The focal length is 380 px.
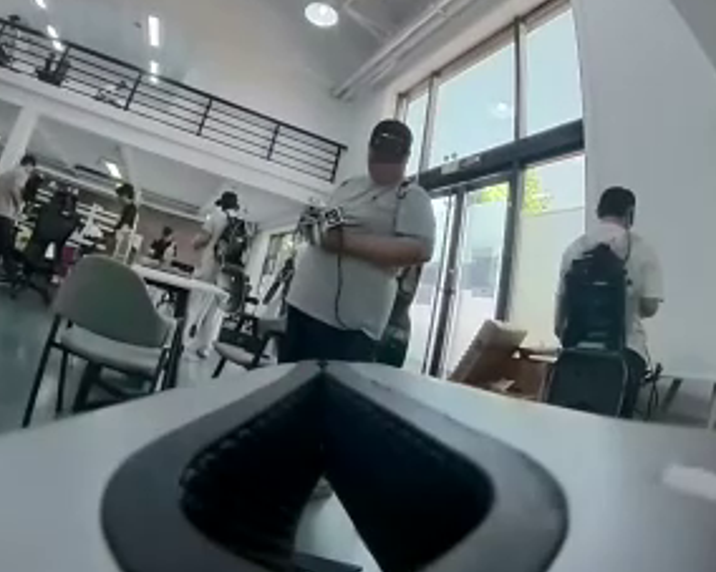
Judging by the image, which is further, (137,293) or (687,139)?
(687,139)

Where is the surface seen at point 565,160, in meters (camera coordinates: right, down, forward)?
(2.062, -1.138, 3.354)

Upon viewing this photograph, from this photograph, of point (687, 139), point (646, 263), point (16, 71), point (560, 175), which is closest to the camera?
point (646, 263)

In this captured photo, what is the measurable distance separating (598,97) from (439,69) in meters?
3.361

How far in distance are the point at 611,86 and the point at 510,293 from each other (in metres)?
2.123

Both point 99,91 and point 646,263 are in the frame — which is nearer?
point 646,263

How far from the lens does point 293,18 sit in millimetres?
6385

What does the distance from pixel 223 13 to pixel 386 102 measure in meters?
3.671

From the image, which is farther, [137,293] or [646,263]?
[646,263]

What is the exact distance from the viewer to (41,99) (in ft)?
14.691

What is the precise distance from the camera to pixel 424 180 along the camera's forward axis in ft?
17.094

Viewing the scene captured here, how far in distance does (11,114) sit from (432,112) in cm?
734.0

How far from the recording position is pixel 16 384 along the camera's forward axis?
1.718 m

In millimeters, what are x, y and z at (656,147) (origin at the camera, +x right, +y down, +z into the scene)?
(2271, -900, 2346)

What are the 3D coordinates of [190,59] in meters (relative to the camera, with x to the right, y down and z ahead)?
(-3.164, -4.116, 5.829)

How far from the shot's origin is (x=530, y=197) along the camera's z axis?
3.689 m

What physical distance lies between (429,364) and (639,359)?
307.2cm

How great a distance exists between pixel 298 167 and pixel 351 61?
262.0 centimetres

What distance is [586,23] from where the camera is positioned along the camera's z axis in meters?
2.851

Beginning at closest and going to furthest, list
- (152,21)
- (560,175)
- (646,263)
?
(646,263) < (560,175) < (152,21)

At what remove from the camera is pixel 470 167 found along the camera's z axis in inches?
174.50

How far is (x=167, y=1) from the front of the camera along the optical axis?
5198 mm

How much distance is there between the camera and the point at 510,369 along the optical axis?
8.855 feet
